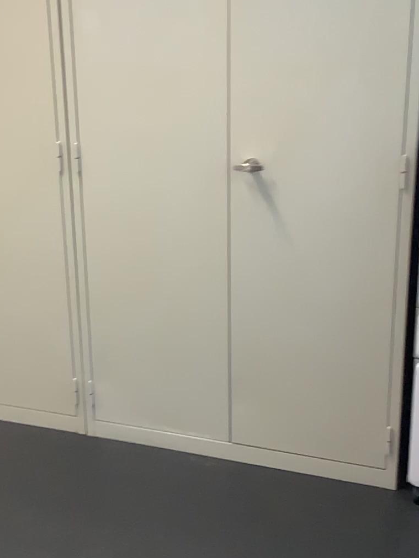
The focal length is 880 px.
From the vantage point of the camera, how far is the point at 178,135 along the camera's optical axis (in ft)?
8.22

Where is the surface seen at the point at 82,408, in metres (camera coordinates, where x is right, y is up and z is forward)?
(-0.42, -0.43, 2.92)

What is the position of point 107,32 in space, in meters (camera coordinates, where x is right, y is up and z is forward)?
(-0.29, 0.70, 2.45)

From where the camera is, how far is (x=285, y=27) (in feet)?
7.58

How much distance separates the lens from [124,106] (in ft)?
8.27

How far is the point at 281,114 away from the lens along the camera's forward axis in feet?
7.86

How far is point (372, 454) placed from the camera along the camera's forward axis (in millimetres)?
2666

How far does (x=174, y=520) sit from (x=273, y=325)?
622mm

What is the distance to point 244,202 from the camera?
251cm

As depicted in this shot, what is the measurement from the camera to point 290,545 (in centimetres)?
242

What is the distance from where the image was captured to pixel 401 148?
2331 mm

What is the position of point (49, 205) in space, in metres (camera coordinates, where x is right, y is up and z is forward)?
(-0.50, 0.23, 2.70)

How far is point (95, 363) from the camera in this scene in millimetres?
2851

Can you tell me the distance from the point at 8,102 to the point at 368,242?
1144 mm
